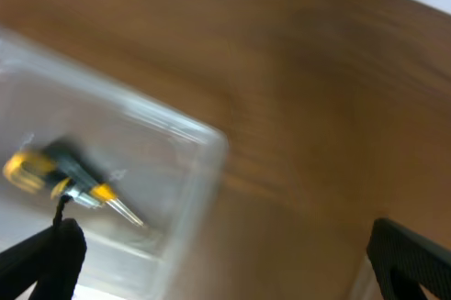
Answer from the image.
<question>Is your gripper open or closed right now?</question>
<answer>Open</answer>
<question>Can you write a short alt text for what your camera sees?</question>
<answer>A blurry view of a clear plastic container holding a yellow and black tool, with dark gripper fingertips at the bottom corners.</answer>
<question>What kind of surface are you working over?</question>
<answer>It's a brown surface that looks like wood.</answer>
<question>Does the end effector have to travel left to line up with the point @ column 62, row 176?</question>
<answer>Yes</answer>
